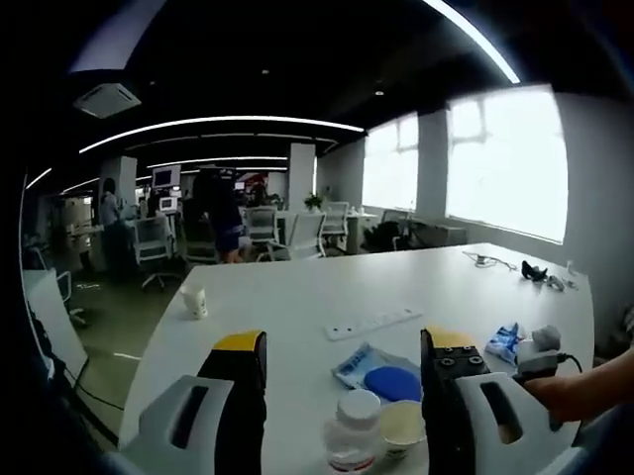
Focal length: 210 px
measured depth of the flat blue packet near x=381, y=372 (meters) = 0.3
point x=369, y=145 rearward offset from the white power strip near x=371, y=323 (meters) = 3.9
distance camera to the white cap near x=359, y=404 (meters) = 0.1
the small paper cup near x=195, y=302 camera depth (meters) = 0.4
dist the white table near x=297, y=287 to the white cap near x=359, y=404 (meters) = 0.6
